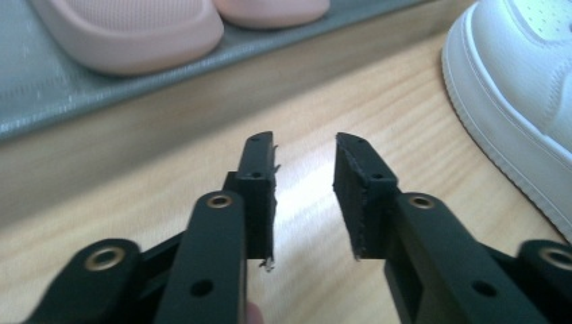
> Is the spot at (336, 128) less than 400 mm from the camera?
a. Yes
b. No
a
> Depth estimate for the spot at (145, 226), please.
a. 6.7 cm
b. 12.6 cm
b
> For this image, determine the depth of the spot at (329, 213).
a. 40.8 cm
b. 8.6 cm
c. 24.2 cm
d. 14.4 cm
d
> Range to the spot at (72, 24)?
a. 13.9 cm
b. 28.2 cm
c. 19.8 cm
a
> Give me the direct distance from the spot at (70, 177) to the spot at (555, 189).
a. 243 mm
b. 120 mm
a
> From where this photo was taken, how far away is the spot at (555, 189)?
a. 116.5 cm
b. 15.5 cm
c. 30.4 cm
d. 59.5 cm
b
